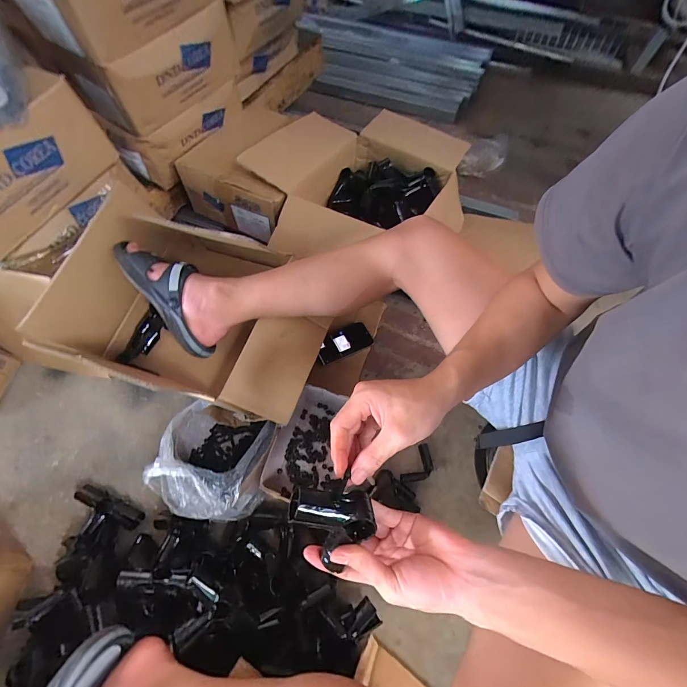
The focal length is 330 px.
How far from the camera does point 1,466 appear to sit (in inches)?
27.27

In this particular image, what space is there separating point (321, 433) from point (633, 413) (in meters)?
0.532

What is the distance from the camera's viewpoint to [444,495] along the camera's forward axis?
2.127ft

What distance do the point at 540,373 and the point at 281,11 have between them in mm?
1064

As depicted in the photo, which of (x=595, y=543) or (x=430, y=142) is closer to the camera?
(x=595, y=543)

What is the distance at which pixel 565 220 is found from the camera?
33.2cm

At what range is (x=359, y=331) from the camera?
81.6cm

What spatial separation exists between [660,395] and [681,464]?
0.173 ft

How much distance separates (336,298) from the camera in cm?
57.7

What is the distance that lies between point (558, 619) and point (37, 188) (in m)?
0.942

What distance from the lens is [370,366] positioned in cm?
79.0

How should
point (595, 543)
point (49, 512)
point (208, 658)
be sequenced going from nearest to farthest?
point (595, 543) → point (208, 658) → point (49, 512)

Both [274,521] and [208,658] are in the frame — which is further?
[274,521]

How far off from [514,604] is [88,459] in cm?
78.8

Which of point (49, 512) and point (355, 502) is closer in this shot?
point (355, 502)

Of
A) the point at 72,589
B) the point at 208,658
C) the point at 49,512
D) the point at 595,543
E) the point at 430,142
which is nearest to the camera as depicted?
the point at 595,543

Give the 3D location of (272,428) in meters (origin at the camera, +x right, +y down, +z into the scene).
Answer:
(-0.130, 0.155, 0.609)

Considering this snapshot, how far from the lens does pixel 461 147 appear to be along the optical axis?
48.92 inches

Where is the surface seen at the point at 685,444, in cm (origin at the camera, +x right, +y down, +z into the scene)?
(25.1, 7.4, 24.5)

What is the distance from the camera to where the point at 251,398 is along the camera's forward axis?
59.0 centimetres

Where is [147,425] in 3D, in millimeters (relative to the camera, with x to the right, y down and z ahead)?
(-434, 182, 738)

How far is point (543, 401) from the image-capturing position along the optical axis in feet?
1.564

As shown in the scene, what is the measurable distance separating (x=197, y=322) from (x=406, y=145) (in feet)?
3.046
